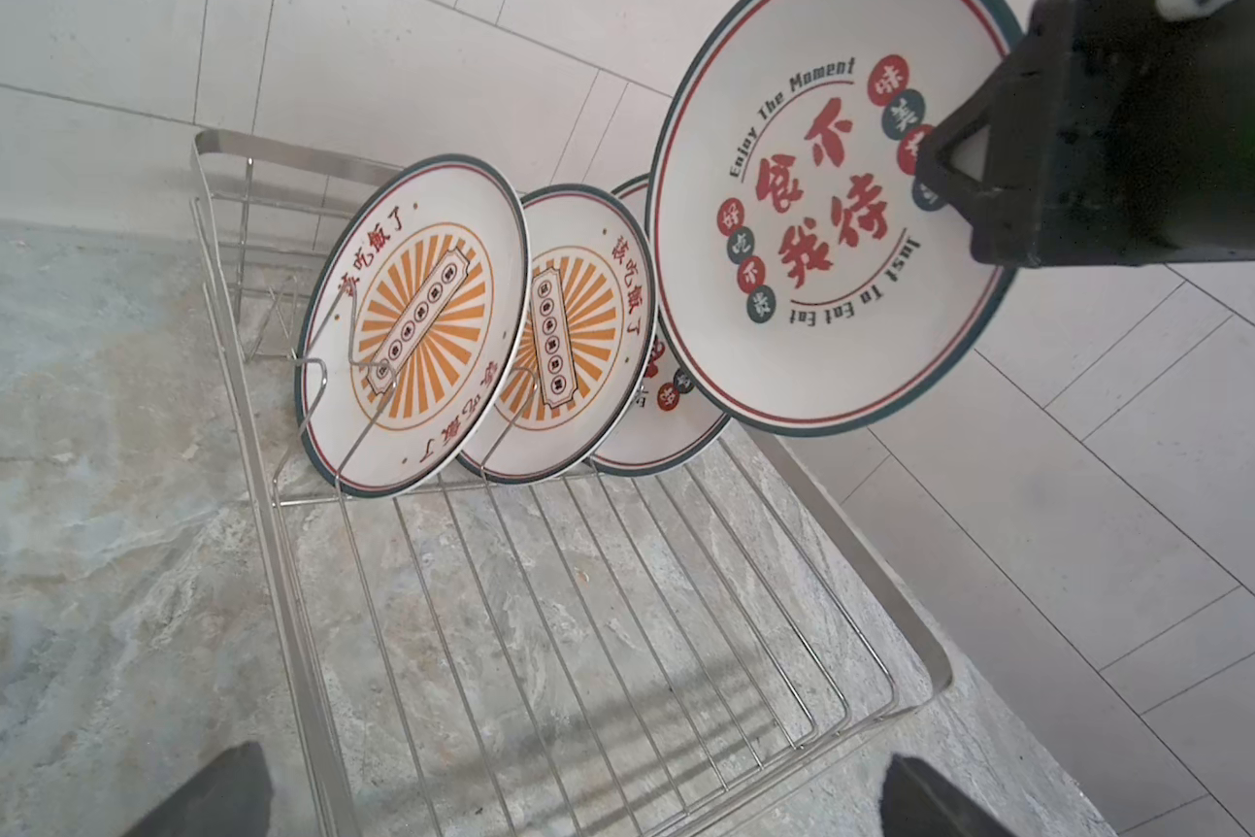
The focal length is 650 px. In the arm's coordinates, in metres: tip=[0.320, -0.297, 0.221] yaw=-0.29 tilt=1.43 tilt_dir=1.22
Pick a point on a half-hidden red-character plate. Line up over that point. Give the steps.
Half-hidden red-character plate: pixel (667, 417)
Going straight down, the gripper lands: below the image
Offset right in the image ≈ 0.129 m
Offset up in the image ≈ 0.305 m
Image right, in the arm's axes = (cos(yaw), sin(yaw)) = (cos(-0.29), sin(-0.29)) = (0.958, -0.286)
Image up, in the arm's axes = (-sin(yaw), cos(yaw)) = (0.286, 0.958)
Move = offset right · image right + offset up · image up = 0.129 · (0.958, -0.286) + 0.305 · (0.286, 0.958) = (0.211, 0.255) m
Target = tip + move = (0.320, -0.297) + (0.211, 0.255) = (0.531, -0.042) m
Distance to move = √(0.211² + 0.255²) = 0.331 m
Lined up before moving (within 0.02 m)? 0.331 ≥ 0.02, so no
